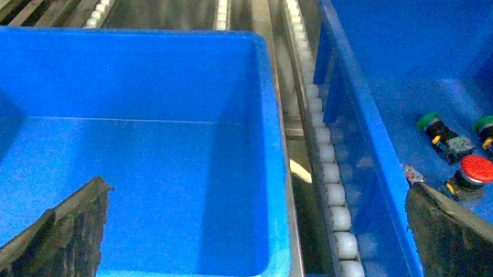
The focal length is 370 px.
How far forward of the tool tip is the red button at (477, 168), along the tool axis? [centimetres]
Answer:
26.2 centimetres
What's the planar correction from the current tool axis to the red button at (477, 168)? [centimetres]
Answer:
30.0 centimetres to the right, 20.8 centimetres down
